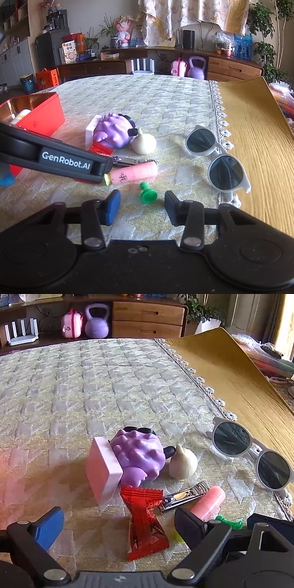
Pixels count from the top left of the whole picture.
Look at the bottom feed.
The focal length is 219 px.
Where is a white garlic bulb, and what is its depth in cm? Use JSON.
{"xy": [182, 462], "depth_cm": 18.8}
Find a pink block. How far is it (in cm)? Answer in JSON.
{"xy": [103, 474], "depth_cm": 16.6}
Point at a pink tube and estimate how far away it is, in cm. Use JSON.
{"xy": [208, 502], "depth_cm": 16.8}
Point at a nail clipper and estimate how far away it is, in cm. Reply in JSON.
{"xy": [182, 497], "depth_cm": 18.2}
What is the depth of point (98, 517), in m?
0.175
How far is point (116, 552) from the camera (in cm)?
15.5
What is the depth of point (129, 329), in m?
1.333
